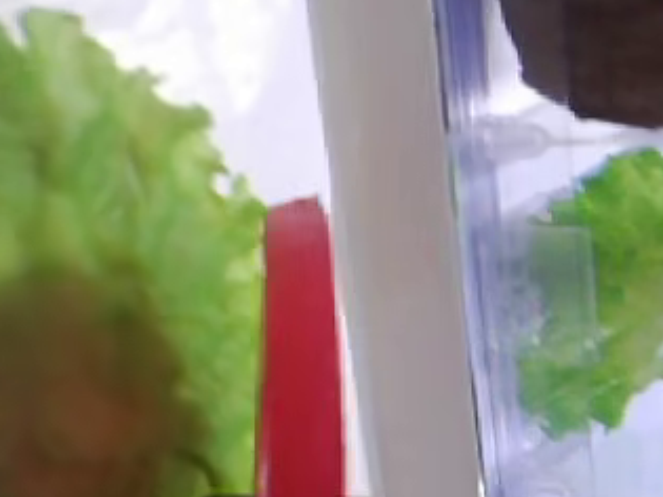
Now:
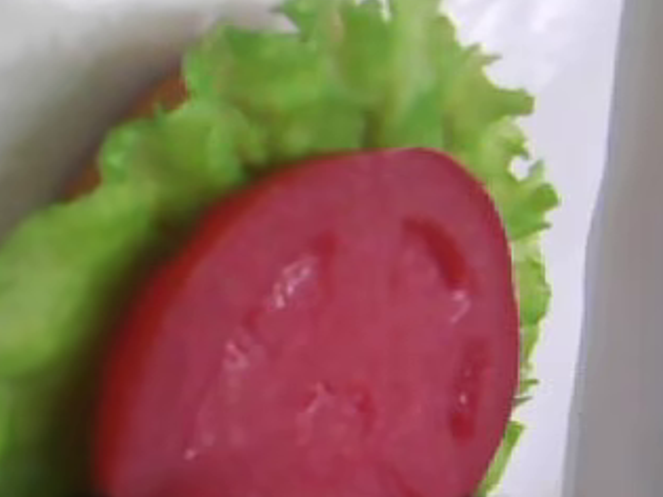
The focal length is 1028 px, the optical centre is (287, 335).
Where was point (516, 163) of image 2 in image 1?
[218, 180]
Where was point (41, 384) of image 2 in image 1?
out of view
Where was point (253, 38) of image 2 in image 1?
out of view
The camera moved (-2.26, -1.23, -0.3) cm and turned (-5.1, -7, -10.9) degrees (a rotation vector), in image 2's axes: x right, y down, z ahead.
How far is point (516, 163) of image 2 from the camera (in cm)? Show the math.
Same point in image 1: (218, 180)
Lens distortion: small
Without the rotation = (218, 180) rotated by (5.1, 7, 10.9) degrees = (383, 87)
Shift in x = 383 − 516 = -133 px
Pixels from centre = 383 − 287 = 96 px
Depth = (focal length × move right − pixels from centre × move ahead) / shift = (1028 × (-2.26) − 96 × (-0.3)) / (-133) = (-2323.28 − (-28.8)) / (-133) = -2294.48 / (-133) = 17.3 cm
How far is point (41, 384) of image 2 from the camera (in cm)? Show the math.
Same point in image 1: out of view, so can't triangulate
Depth ≈ 12.6 cm
